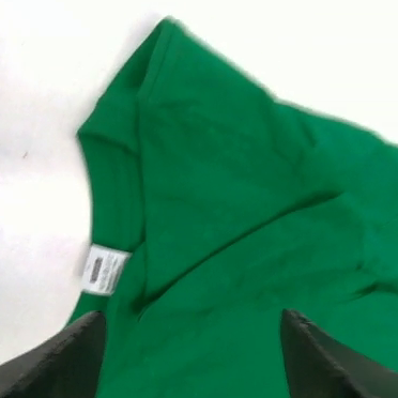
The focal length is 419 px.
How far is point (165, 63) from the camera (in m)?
0.250
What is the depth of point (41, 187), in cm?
26.0
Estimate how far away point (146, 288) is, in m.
0.289
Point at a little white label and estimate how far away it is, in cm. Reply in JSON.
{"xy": [103, 269], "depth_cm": 27.9}
